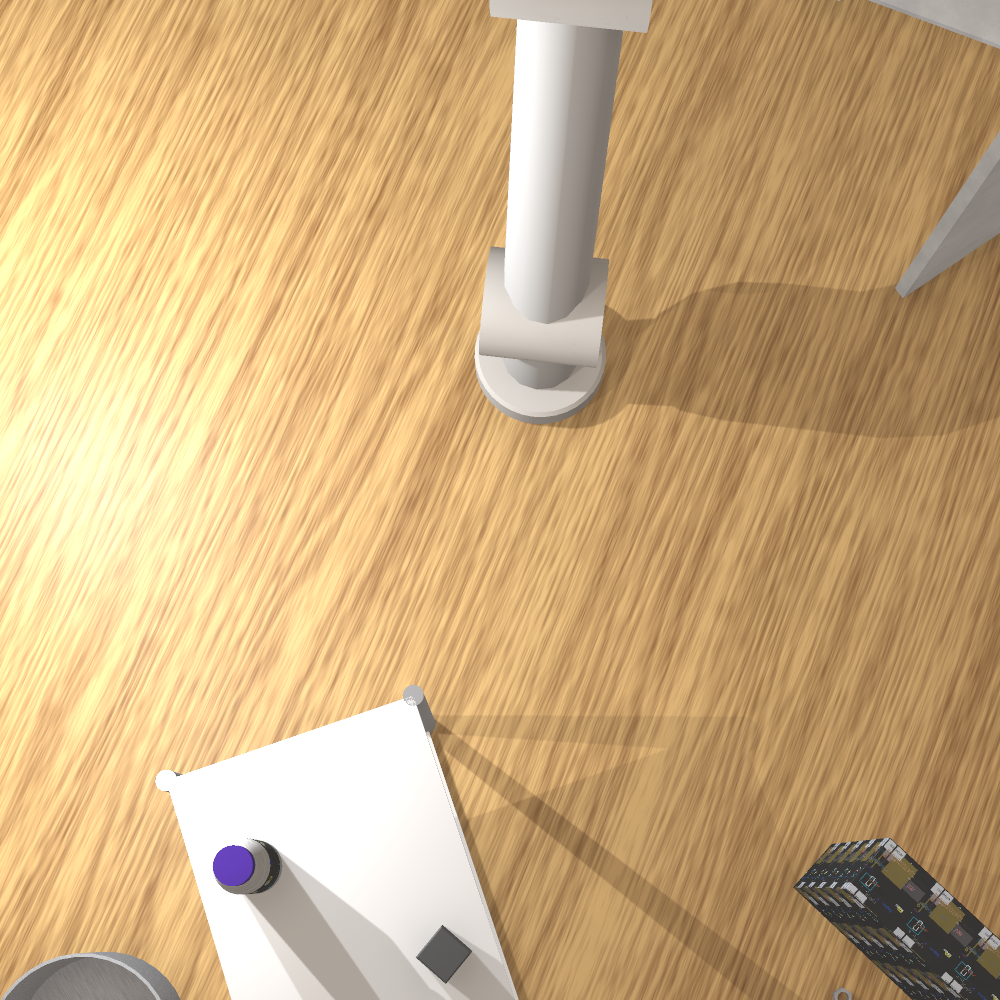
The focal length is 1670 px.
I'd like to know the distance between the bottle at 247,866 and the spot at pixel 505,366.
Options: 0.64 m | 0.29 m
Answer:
0.64 m
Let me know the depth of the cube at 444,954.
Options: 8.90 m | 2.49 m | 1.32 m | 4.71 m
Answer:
1.32 m
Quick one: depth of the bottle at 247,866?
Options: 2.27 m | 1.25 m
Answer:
1.25 m
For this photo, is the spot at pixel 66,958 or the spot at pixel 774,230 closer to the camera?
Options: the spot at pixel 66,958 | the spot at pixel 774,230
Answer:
the spot at pixel 66,958
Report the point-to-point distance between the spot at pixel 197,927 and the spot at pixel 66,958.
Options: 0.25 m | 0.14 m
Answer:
0.14 m
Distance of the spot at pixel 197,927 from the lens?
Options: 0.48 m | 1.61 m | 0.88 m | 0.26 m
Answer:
1.61 m
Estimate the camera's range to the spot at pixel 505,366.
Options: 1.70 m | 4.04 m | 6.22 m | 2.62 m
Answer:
1.70 m
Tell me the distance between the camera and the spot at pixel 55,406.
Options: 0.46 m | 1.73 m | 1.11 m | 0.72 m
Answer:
1.73 m
